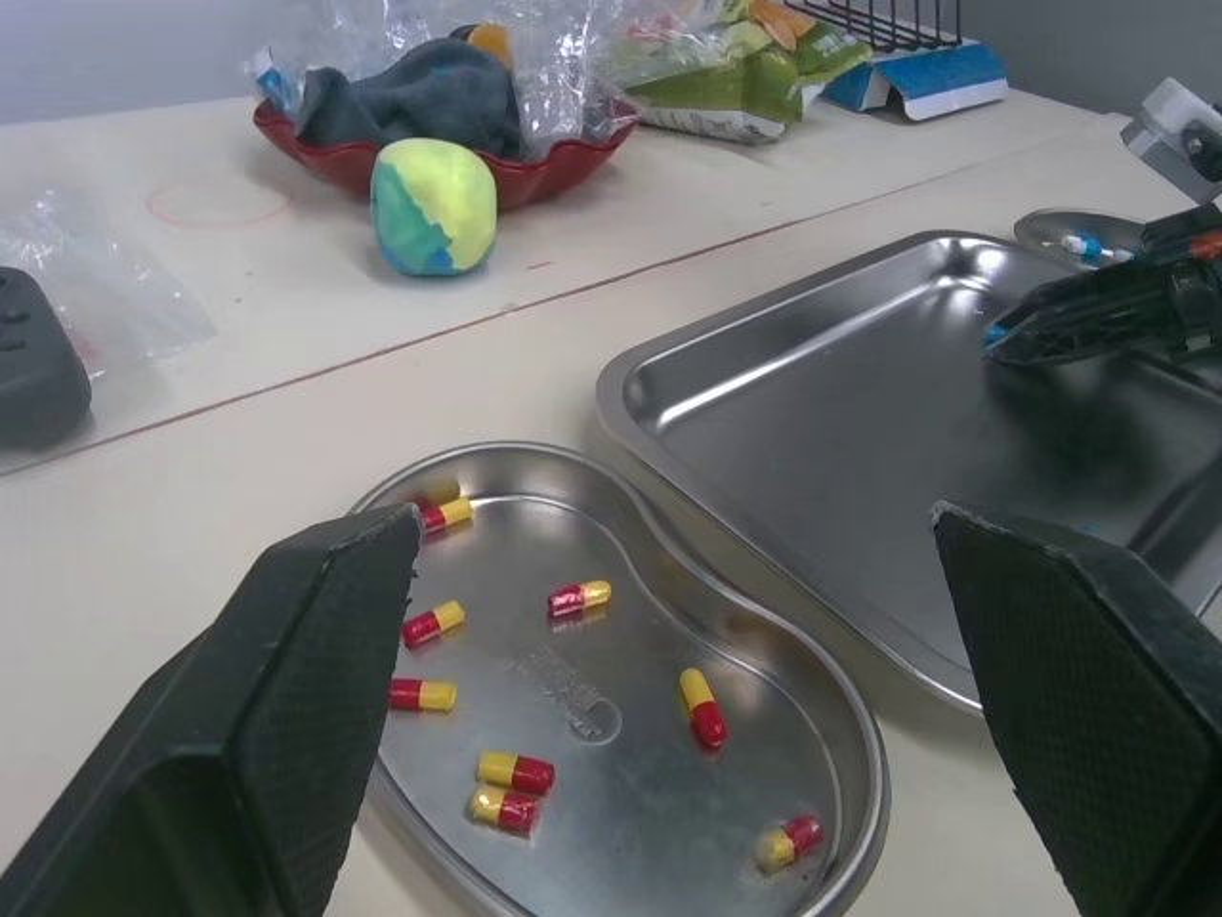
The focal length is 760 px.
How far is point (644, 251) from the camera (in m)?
0.440
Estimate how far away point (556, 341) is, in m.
0.360
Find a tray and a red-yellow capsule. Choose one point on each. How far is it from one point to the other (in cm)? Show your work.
Tray: pixel (652, 822), depth ≈ 19.1 cm
Red-yellow capsule: pixel (707, 717), depth ≈ 20.9 cm
Gap across the image ≈ 2.6 cm
Depth gap = 20.9 - 19.1 = 1.8 cm
Straight-line distance = √(gap across the image² + depth gap²) = √(2.6² + 1.8²) = 3.2 cm
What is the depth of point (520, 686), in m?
0.218
